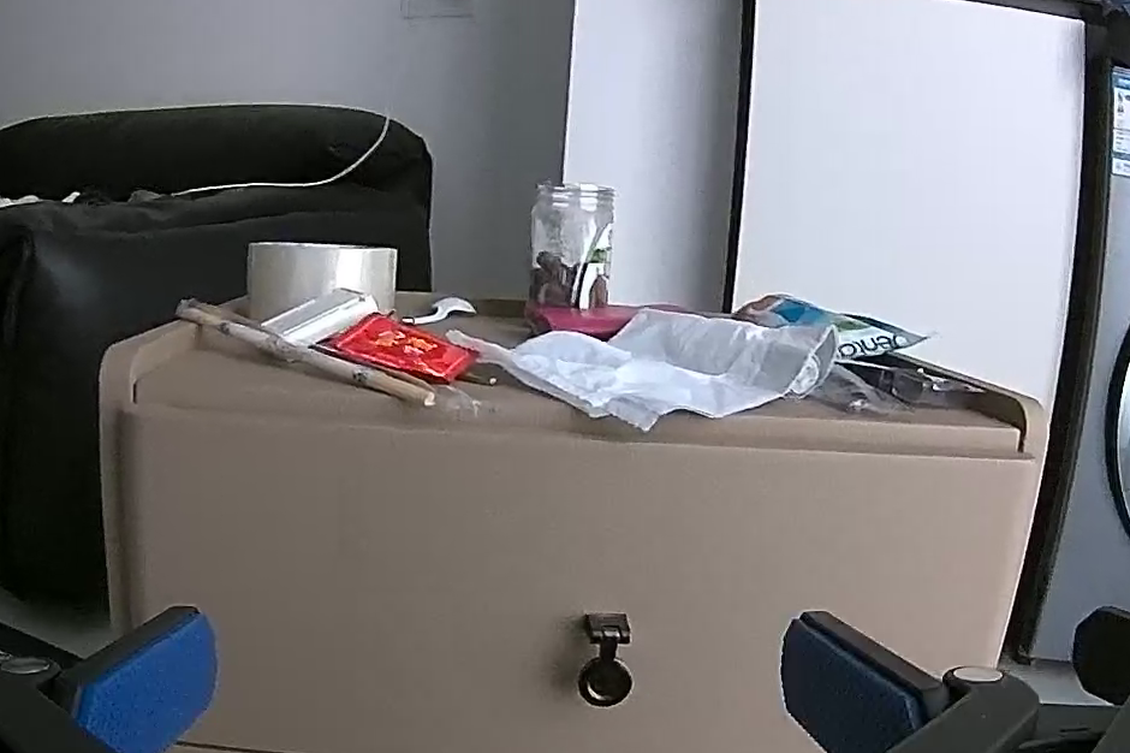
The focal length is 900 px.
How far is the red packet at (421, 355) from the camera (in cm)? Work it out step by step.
Actual size ≈ 6.0 cm
Edges: (345, 330), (466, 370)
Apparent size = √((466 − 345)² + (370 − 330)²) = 127 px
Depth = focal length × actual size / apparent size = 900 × 6.0 / 127 = 42.5 cm
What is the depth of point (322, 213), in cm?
135.4
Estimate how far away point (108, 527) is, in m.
0.37
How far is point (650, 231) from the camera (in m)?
1.30
